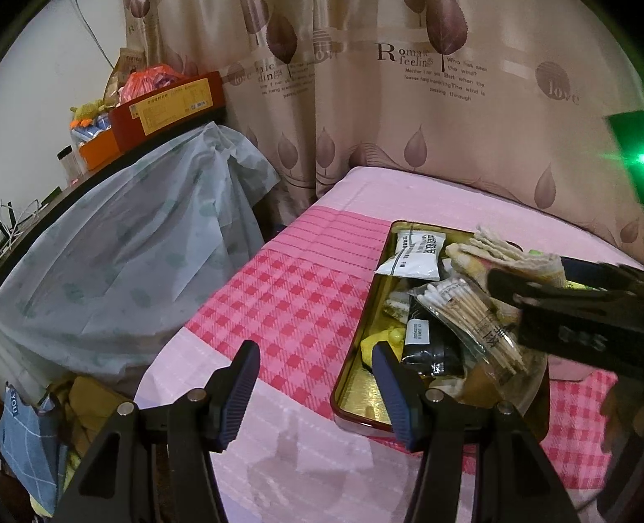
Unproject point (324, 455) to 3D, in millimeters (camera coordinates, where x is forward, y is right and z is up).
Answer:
(161, 4, -155)

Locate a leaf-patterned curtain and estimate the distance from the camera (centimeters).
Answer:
(402, 116), 45.0 centimeters

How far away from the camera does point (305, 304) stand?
0.286 m

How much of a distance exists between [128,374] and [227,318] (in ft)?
1.816

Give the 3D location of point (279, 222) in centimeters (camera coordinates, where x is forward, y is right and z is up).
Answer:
(89.8, -15.1, 14.2)

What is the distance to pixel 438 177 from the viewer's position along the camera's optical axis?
0.489 metres

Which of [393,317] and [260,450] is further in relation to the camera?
[393,317]

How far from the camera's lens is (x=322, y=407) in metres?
0.194

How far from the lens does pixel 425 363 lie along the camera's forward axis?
164mm

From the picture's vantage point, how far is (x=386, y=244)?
27.3cm

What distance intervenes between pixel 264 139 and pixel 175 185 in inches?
11.52

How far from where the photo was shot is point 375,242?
0.358 metres

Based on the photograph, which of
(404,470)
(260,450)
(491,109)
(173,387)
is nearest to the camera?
(404,470)

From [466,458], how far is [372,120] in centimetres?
60.0

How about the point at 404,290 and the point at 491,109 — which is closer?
the point at 404,290

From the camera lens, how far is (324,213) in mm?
430

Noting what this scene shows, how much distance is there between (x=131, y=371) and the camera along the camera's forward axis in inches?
20.54

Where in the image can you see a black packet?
[427, 343]

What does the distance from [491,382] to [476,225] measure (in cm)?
30.9

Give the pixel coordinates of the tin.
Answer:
(357,364)
